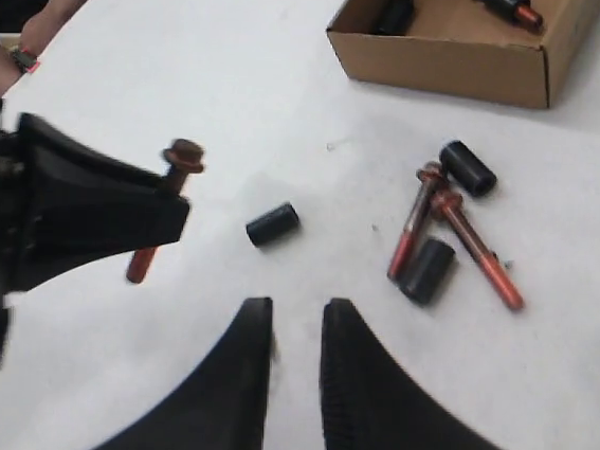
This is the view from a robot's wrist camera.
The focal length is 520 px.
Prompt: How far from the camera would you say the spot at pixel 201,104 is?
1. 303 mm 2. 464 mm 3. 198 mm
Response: 2

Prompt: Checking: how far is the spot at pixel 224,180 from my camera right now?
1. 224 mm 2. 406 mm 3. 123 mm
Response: 2

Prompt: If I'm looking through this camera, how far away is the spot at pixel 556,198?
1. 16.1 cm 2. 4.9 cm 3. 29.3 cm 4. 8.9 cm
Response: 3

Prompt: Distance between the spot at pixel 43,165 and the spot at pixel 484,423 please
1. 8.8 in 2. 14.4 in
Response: 1

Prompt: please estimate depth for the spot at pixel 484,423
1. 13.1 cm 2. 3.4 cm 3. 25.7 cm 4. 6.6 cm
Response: 3

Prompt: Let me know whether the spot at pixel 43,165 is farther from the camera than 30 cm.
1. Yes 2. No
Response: 2

